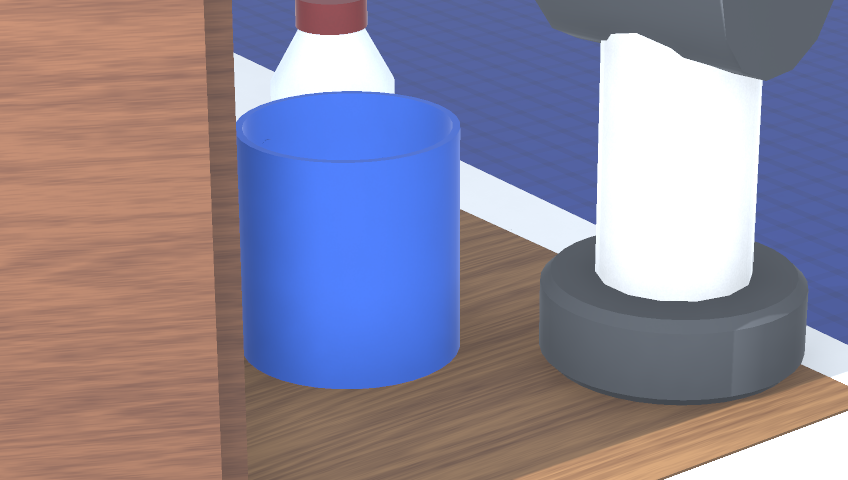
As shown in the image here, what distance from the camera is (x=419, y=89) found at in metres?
3.317

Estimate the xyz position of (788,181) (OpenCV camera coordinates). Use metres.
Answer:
(0.459, -0.074, 2.955)

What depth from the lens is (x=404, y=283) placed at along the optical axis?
0.891m

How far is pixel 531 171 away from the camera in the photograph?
2993 mm

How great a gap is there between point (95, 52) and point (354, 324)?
225 mm

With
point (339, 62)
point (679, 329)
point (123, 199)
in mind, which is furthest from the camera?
point (339, 62)

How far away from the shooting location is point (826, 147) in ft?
10.094

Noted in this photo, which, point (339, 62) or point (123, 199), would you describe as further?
point (339, 62)

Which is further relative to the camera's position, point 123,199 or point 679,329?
point 679,329

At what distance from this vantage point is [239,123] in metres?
0.910

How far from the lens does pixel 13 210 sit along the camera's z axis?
0.709 meters

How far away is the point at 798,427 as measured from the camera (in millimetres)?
868

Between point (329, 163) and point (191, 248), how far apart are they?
0.152 meters

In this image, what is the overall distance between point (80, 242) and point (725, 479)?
0.838ft

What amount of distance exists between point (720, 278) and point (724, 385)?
0.135 ft

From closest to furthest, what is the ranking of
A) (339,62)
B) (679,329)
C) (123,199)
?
(123,199) < (679,329) < (339,62)

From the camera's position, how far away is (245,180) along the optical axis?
89.4 cm

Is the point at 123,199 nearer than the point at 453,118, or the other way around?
the point at 123,199

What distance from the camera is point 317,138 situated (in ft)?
3.116

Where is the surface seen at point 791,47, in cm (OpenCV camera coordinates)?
(13.5, -7.1, 86.2)

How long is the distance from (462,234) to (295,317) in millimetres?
175

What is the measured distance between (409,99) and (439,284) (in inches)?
3.23

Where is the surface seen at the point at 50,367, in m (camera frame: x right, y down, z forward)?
(-0.116, 0.040, 0.729)
